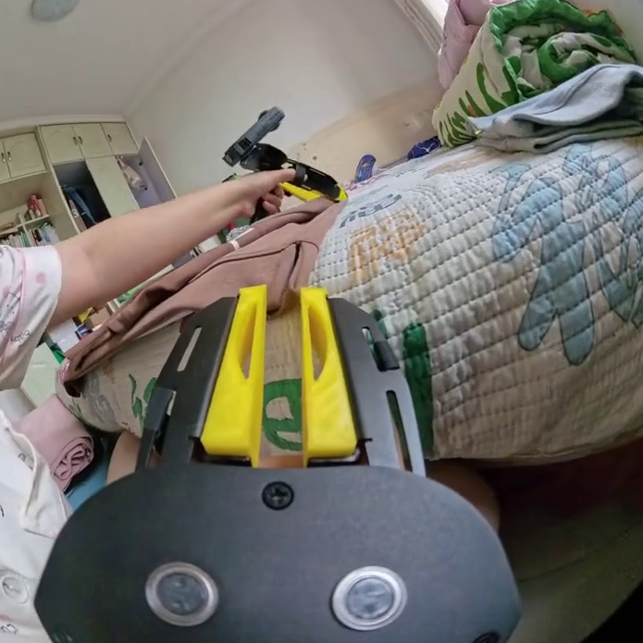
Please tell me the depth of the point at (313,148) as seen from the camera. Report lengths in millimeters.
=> About 2970 mm
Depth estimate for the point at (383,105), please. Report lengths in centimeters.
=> About 255.0 cm
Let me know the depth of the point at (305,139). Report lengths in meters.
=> About 2.932 m
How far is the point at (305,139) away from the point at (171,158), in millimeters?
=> About 2289 mm
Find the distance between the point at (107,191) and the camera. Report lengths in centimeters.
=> About 277.6 cm
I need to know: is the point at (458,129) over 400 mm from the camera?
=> Yes
